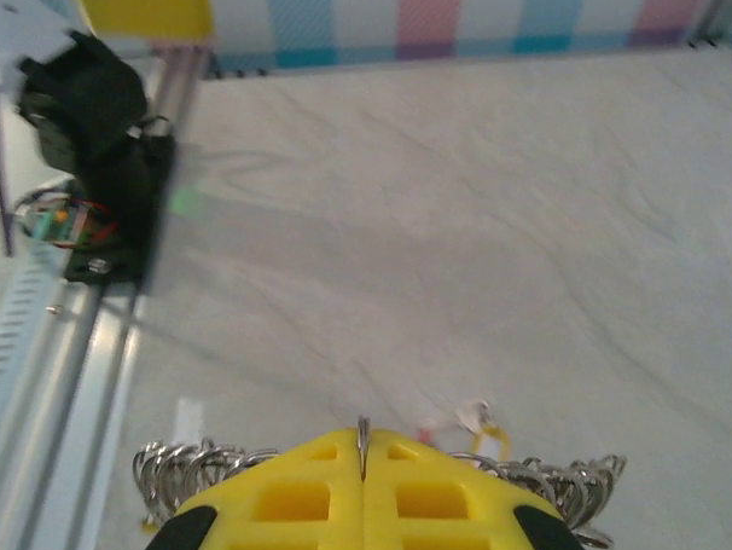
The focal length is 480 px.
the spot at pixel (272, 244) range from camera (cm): 43.2
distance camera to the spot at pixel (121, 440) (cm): 32.2
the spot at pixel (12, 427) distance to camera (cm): 32.8
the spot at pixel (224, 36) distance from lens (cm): 65.3
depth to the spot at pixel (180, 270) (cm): 41.5
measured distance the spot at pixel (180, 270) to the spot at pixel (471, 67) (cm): 45.2
